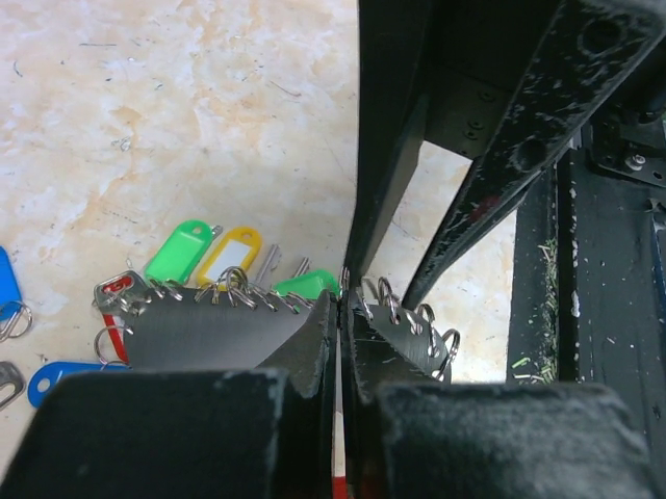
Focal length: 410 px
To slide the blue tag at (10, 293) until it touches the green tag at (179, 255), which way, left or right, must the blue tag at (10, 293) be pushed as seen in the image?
right
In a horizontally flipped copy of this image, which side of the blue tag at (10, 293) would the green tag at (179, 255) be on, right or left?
left
